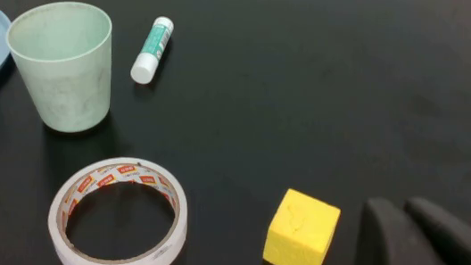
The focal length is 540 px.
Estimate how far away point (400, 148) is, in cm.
43.9
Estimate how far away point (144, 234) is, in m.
0.376
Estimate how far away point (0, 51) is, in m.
0.529
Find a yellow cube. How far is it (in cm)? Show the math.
Position in the image: (301, 234)
Endpoints: (270, 222), (328, 247)
Apparent span = √((328 - 270)² + (247 - 222)²) = 63 px
True span ≈ 3.7 cm
Distance = focal length × true span / apparent span = 540 × 3.7 / 63 = 31.7 cm
